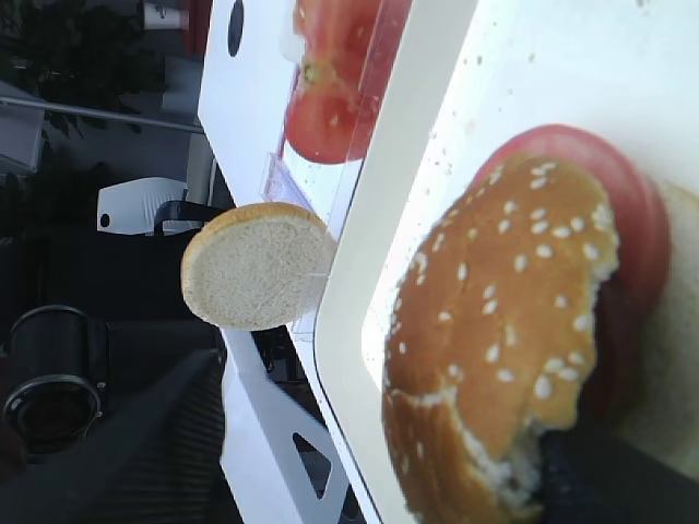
distance left right from fingers to the plain sesame bun at pixel column 251, row 264? Use cm. Roughly is fine.
5 to the left
how to center the jaws on the pale bottom bun at pixel column 661, row 426? left or right, up or down, how much
Use cm. Roughly is fine.
7 to the right / 1 down
What is the remaining forward travel for the fingers to reach the plain sesame bun at pixel column 251, row 264? Use cm. Roughly is fine. Number only.
16
How far is the pale bottom bun at pixel column 661, row 426 from me, looking through this camera? Use cm. Roughly is fine. Number only.
12
